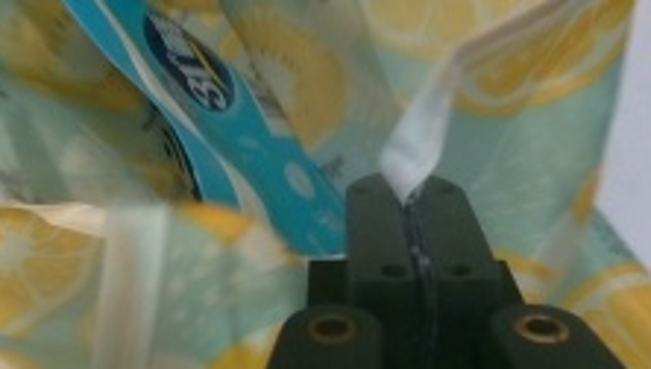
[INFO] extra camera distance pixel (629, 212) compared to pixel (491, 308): 25.3 cm
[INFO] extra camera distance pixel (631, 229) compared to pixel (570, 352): 26.5 cm
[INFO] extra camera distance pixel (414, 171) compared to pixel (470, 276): 3.6 cm
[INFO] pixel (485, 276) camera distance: 8.1 cm
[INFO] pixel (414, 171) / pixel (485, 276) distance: 3.9 cm
